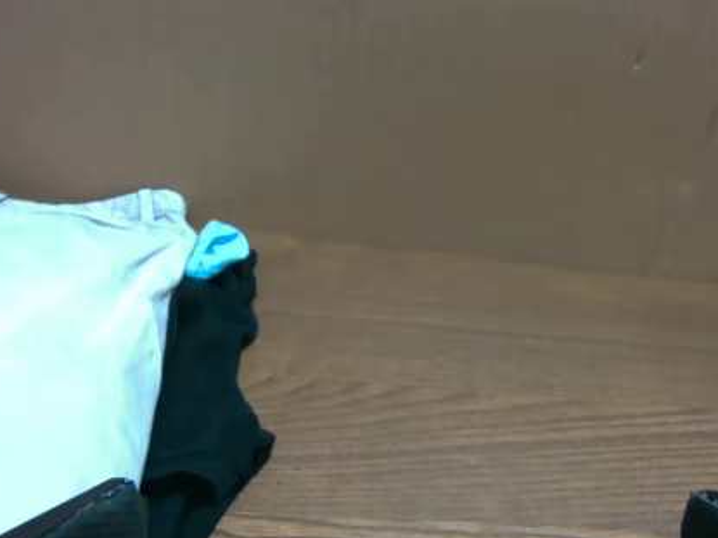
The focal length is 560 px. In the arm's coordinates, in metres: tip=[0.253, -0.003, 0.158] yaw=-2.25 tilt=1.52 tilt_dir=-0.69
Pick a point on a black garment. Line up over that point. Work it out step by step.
Black garment: at (210, 440)
Spot straight below the gripper: below the image
Error right in the image ≈ -0.089 m
Error up in the image ≈ 0.164 m
Image right, in the arm's axes = (cos(yaw), sin(yaw)) = (cos(-2.25), sin(-2.25)) = (-0.628, -0.778)
Image up, in the arm's axes = (-sin(yaw), cos(yaw)) = (0.778, -0.628)
Move = error right × image right + error up × image up = -0.089 × (-0.628, -0.778) + 0.164 × (0.778, -0.628) = (0.183, -0.034) m
Target = tip + move = (0.253, -0.003) + (0.183, -0.034) = (0.436, -0.037) m
Length of the move = √(0.183² + (-0.034)²) = 0.186 m
Lined up to begin with (within 0.02 m)? 0.186 ≥ 0.02, so no
